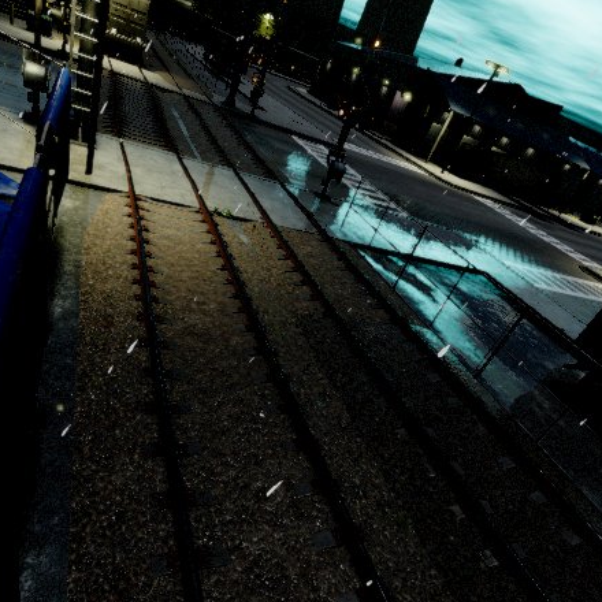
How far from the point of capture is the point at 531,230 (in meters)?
37.2

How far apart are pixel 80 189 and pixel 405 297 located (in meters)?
9.89

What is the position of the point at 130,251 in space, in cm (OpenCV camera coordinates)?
(-379, -108, 978)

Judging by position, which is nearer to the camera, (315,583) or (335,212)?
(315,583)

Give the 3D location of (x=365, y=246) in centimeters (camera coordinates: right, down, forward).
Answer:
(241, -195, 1671)

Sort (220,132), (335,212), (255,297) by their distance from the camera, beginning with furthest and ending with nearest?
(220,132), (335,212), (255,297)

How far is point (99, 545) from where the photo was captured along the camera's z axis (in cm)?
431

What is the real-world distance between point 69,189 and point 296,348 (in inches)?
306

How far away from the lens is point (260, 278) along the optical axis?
441 inches

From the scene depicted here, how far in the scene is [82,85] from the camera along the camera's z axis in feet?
46.1

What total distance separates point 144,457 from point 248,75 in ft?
232

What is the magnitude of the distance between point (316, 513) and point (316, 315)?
5.44m

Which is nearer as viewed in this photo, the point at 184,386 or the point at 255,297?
the point at 184,386

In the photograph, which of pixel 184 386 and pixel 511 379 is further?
pixel 511 379

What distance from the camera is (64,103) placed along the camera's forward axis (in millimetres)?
7071

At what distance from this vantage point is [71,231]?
9964 mm

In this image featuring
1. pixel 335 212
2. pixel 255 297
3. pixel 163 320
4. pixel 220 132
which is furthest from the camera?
pixel 220 132

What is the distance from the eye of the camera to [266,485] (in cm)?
566

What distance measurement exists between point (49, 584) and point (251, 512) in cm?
224

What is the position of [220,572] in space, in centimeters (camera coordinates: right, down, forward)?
(-87, 295, 444)

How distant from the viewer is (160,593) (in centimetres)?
405

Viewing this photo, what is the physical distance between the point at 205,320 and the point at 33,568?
16.8ft

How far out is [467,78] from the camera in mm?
52521
